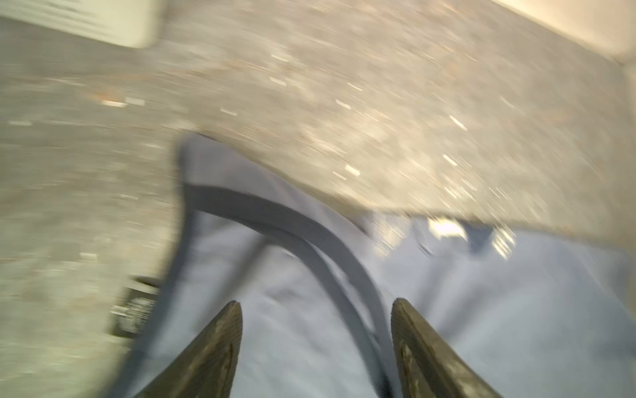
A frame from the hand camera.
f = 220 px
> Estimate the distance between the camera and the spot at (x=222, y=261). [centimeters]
approximately 19.1cm
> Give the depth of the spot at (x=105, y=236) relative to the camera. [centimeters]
approximately 17.1cm
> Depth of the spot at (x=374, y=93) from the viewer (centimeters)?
approximately 26.5cm
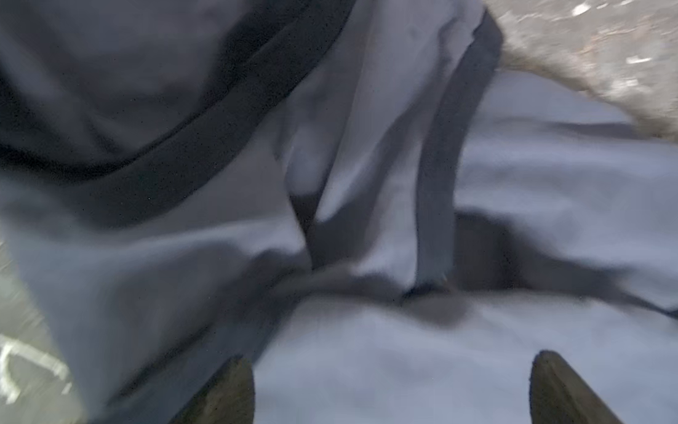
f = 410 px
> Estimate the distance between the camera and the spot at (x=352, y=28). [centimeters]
approximately 17.0cm
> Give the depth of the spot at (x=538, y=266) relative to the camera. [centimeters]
approximately 18.2cm
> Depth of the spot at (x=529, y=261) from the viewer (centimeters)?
approximately 18.2cm
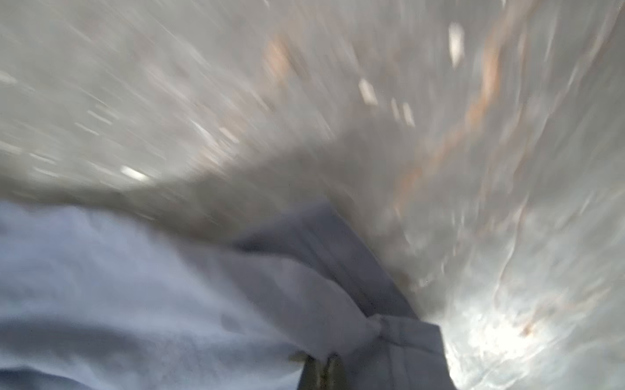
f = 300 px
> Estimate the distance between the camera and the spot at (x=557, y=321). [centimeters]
approximately 13.5cm
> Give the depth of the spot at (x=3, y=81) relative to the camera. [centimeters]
approximately 24.8cm
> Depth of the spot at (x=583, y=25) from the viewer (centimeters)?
approximately 13.2cm
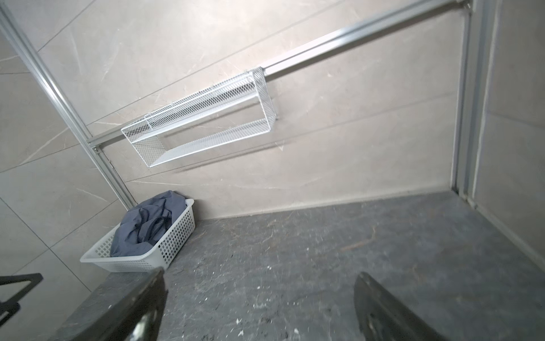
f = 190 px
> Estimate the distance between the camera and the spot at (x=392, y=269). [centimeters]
approximately 38.3cm
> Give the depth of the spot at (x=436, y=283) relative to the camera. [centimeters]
approximately 34.0cm
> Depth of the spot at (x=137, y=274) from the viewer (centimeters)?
approximately 63.2cm
